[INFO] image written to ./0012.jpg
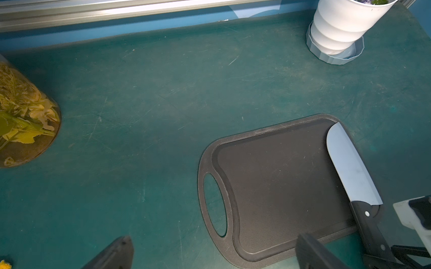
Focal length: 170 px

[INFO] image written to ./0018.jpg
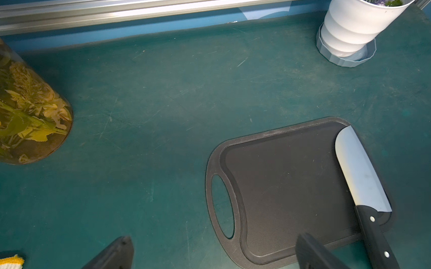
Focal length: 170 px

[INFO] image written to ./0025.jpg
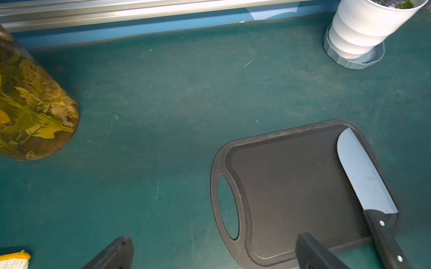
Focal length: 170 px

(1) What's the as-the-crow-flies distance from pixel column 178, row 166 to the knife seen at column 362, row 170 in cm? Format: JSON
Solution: {"answer_cm": 32.4}
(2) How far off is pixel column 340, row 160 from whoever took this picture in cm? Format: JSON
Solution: {"answer_cm": 30.4}
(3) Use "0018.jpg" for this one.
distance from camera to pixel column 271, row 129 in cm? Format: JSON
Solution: {"answer_cm": 32.5}
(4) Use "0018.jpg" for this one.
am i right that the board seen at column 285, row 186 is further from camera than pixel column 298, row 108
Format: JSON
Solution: {"answer": false}
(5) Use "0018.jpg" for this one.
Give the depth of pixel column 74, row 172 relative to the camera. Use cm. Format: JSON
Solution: {"answer_cm": 28.6}
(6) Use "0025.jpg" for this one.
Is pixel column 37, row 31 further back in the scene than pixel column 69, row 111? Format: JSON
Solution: {"answer": true}
